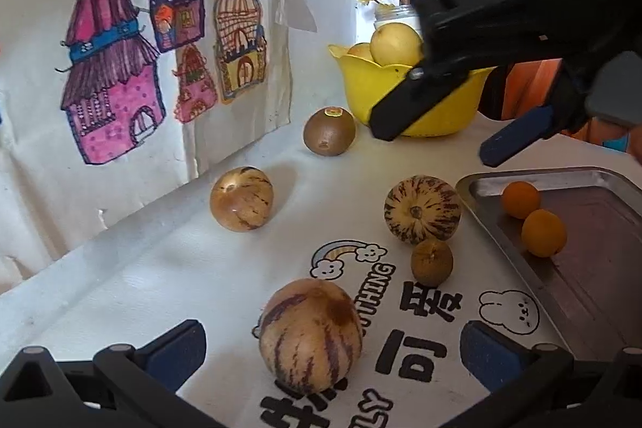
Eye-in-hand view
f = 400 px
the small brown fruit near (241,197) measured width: 0.046 m.
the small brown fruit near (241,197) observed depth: 0.275 m.
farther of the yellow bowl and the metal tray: The yellow bowl.
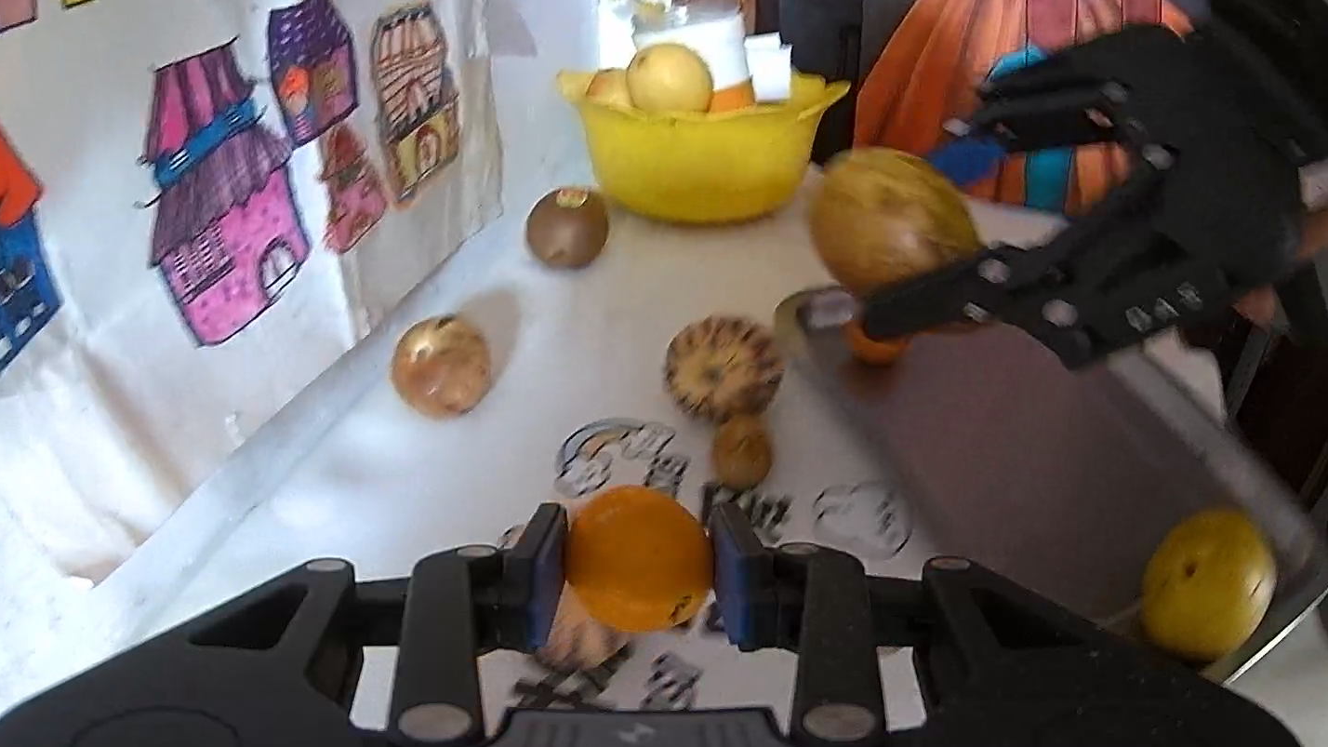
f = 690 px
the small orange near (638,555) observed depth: 0.138 m.
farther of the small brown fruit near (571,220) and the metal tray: The small brown fruit.
